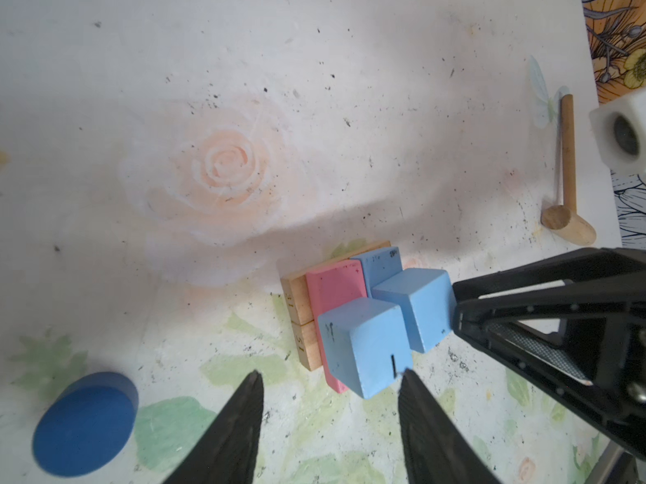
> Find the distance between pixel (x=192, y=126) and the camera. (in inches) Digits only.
5.7
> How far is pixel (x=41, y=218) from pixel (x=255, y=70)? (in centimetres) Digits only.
12.2
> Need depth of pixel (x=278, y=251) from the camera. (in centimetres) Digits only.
16.4
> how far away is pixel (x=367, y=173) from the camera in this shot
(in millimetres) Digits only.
196
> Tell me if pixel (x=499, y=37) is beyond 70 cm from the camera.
no
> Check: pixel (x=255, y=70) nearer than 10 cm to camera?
no
